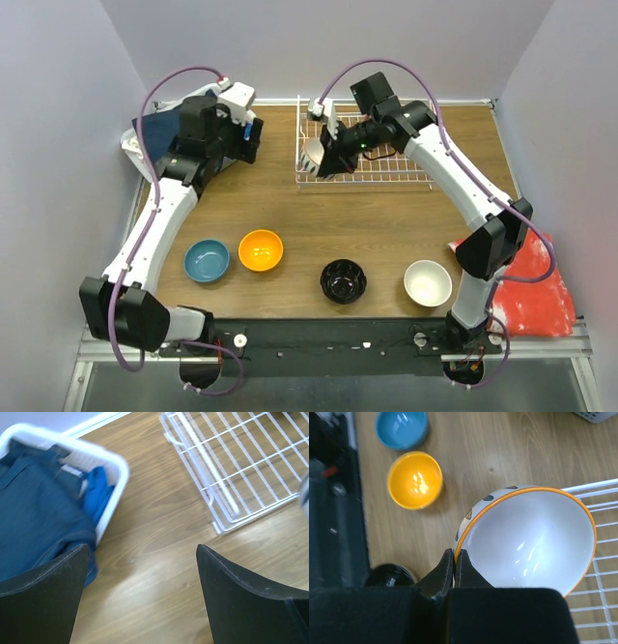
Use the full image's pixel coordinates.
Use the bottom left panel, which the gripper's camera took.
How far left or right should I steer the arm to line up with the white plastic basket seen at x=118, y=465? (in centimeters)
left 4.8 centimeters
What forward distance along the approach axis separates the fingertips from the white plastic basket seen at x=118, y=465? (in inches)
8.5 inches
